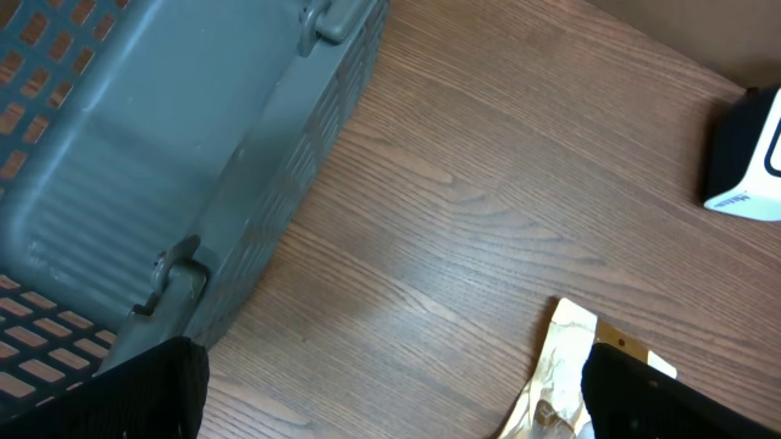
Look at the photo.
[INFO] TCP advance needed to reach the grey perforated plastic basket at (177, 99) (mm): 334
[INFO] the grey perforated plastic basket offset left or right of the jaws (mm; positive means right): -213
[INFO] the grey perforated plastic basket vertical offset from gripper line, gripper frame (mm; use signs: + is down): -8
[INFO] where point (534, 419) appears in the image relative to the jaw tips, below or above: below
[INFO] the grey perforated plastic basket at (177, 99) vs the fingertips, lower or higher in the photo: higher
